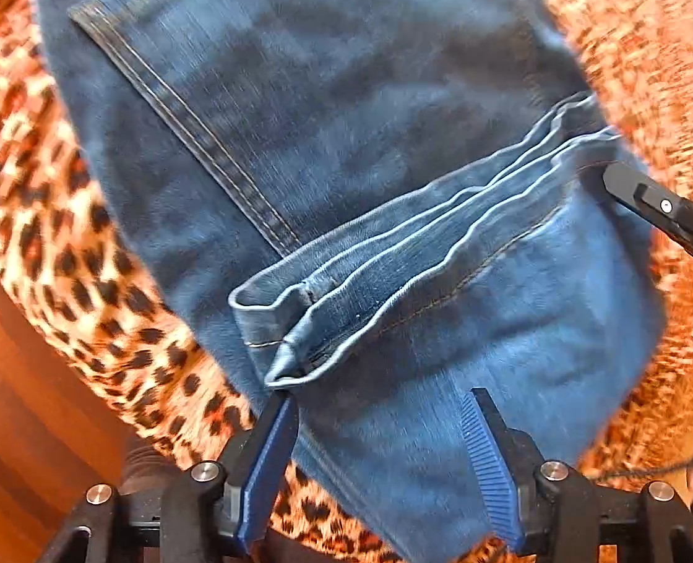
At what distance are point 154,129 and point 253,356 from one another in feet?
0.30

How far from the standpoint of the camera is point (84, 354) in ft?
0.43

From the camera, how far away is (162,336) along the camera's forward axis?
136 millimetres

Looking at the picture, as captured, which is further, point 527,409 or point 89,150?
point 527,409

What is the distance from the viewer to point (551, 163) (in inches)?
6.20

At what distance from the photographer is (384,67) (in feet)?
0.46

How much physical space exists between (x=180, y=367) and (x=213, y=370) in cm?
1.4

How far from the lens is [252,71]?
122mm

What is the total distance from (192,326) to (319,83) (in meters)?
0.10

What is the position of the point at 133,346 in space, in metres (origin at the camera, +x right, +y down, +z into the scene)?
(-0.086, 0.025, 0.135)

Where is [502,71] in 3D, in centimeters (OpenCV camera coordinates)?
(7.5, -10.7, 15.9)

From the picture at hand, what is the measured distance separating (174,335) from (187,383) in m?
0.02

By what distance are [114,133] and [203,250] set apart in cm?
5.7

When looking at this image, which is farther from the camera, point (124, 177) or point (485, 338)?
point (485, 338)

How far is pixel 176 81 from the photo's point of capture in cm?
11.5

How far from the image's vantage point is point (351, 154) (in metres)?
0.14

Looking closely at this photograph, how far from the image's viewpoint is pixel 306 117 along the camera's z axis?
5.23 inches

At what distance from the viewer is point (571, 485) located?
0.200 ft

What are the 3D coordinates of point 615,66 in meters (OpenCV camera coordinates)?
(0.214, -0.183, 0.219)

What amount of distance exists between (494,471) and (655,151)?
0.33 meters
